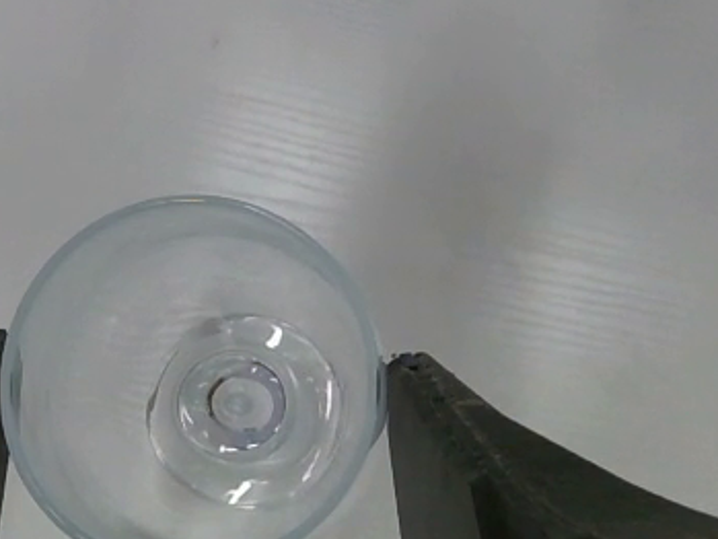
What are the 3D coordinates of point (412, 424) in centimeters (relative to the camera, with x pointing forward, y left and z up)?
(12.8, -0.8, -2.4)

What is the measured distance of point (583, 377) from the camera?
1.101 feet

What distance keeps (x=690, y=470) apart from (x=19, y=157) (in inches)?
11.93

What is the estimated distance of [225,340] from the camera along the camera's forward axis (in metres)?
0.154

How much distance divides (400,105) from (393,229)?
5.5 centimetres

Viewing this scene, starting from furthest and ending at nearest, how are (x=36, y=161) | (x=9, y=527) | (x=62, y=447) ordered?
1. (x=36, y=161)
2. (x=9, y=527)
3. (x=62, y=447)

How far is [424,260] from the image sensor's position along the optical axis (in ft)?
1.114

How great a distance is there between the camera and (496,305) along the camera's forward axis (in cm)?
33.8

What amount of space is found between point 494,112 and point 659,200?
0.078m

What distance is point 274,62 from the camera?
35.1cm

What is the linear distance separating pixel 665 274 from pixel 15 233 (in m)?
0.271

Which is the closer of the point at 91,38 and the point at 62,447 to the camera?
the point at 62,447

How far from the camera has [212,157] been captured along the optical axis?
1.116 ft

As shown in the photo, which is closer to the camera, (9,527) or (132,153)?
(9,527)

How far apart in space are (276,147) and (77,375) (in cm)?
21.7

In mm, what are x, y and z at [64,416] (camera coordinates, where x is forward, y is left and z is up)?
(135, 51, -26)

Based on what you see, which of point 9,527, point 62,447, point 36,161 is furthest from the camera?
point 36,161

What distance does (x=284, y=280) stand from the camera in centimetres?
15.2

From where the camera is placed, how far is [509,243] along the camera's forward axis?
0.344 meters

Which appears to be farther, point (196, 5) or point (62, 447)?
point (196, 5)

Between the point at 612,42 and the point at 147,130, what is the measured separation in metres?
0.206

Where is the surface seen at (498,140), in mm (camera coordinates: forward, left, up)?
(353, -59, 55)

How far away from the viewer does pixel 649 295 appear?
0.345 metres
